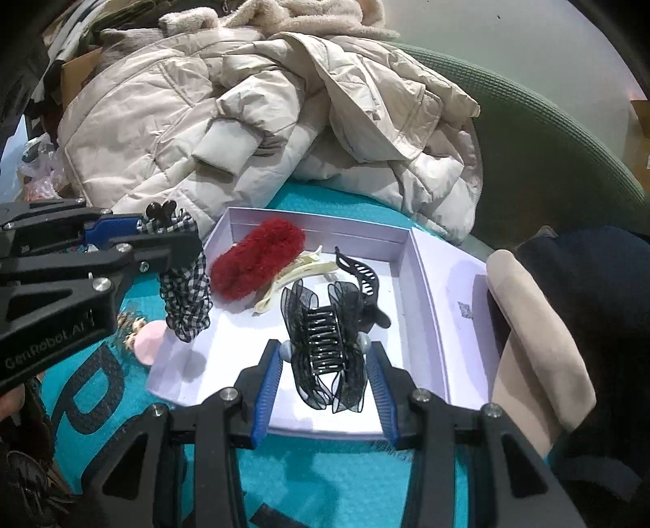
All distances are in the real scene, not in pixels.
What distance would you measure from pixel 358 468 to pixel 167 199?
1.133 feet

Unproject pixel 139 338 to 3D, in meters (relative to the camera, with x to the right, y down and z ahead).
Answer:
(-0.184, 0.057, 0.196)

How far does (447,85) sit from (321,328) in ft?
1.40

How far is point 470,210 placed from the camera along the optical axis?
38.0cm

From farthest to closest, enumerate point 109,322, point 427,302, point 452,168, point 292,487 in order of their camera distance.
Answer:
point 452,168 > point 427,302 > point 292,487 > point 109,322

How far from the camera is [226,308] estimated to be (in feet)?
0.83

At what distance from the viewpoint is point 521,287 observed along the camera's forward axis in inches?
6.58

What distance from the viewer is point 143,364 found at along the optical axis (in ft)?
0.65

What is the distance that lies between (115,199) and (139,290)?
136mm

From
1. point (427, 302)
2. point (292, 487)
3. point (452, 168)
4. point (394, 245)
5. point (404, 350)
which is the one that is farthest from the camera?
point (452, 168)

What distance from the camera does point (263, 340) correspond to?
23.6cm

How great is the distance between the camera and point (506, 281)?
7.22 inches

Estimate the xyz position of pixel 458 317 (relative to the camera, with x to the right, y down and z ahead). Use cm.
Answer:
(13.1, 3.5, 21.3)

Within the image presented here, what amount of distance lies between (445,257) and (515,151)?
0.914 feet

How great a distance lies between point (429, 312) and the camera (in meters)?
0.22

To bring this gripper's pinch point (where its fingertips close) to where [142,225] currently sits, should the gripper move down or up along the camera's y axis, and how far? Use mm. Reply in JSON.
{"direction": "up", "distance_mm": 66}

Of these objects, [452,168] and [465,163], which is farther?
[465,163]

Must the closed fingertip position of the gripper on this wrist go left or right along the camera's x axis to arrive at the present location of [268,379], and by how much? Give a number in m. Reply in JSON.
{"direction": "left", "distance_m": 0.022}

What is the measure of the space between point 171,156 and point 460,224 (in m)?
0.46

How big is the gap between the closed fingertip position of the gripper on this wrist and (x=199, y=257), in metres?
0.09

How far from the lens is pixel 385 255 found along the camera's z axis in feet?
1.04

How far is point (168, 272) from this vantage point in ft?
0.42

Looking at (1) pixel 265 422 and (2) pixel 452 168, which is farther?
(2) pixel 452 168

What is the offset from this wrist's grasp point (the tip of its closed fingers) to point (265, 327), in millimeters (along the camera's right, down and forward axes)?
(-58, 10, 116)

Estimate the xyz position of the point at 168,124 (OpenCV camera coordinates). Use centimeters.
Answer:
(-22.0, -22.5, 25.5)

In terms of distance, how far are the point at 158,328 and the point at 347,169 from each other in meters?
0.31

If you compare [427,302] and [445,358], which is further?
[427,302]
